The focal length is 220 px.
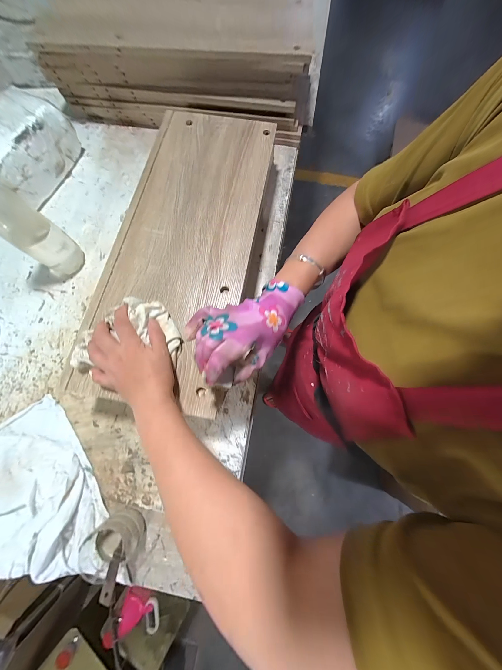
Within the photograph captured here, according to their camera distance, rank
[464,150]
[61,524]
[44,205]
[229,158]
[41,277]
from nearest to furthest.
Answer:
[464,150], [61,524], [229,158], [41,277], [44,205]

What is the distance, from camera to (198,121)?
0.45 m

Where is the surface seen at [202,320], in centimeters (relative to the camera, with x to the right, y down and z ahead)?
(-5.9, -1.7, 26.8)

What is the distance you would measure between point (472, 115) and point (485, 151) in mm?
48

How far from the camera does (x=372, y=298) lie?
205 millimetres

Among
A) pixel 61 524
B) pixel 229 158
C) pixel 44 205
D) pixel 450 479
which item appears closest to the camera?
pixel 450 479

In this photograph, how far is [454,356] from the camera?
0.14 m

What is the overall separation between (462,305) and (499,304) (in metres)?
0.02

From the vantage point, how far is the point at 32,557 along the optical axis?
0.32 m

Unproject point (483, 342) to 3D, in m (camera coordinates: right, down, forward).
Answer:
(0.143, 0.005, 0.133)

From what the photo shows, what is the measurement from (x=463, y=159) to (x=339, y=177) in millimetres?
1950

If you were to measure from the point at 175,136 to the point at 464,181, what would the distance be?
1.666 ft

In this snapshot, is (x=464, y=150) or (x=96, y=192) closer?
(x=464, y=150)

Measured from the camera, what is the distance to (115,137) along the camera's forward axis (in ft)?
1.90

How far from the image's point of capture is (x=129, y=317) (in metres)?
0.30

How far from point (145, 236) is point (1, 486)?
473 mm

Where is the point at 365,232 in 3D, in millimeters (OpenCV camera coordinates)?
(128, -114, 241)

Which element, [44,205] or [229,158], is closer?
[229,158]

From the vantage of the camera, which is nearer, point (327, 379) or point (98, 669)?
point (327, 379)

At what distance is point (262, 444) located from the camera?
119.8 cm

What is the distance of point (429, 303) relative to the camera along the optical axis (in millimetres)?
164

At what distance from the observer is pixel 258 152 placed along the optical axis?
423 mm

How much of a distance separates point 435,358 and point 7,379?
2.127 feet
